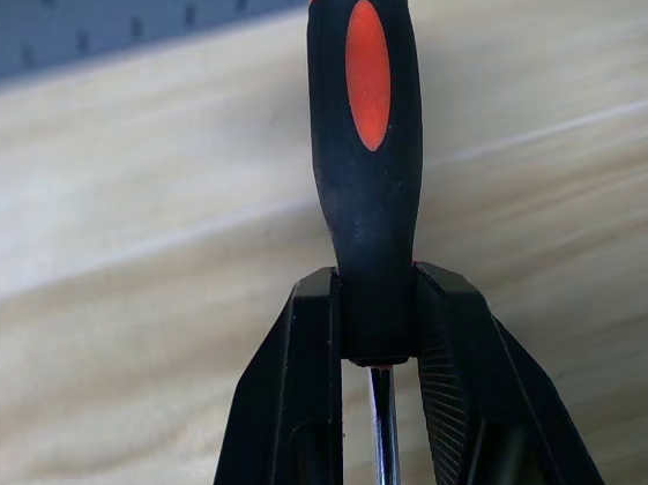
Prompt: What is the direct line distance between point <192, 218> and point <150, 283>? Answer in cm.
Response: Approximately 2.9 centimeters.

Prompt: depth check: point <225, 310> vs the small screwdriver at <363, 135>, which is farther
Response: Point <225, 310>.

Prompt: Is point <351, 292> more in the foreground than point <74, 157>?
Response: Yes.

Prompt: Let me know the depth of point <150, 283>. Answer in cm.
Response: Approximately 16.7 centimeters.

Prompt: distance from camera to point <192, 218>? Answer in cm.
Response: Approximately 17.5 centimeters.

Prompt: What's the z-distance of point <88, 320> from the camera? Answer in cm.
Response: Approximately 16.3 centimeters.

Prompt: what is distance of point <235, 204> to the camera
Answer in cm.
Response: Approximately 17.6 centimeters.

Prompt: What's the 3D distance the small screwdriver at <363, 135> to point <88, 320>? Answer in cm.
Response: Approximately 12.7 centimeters.

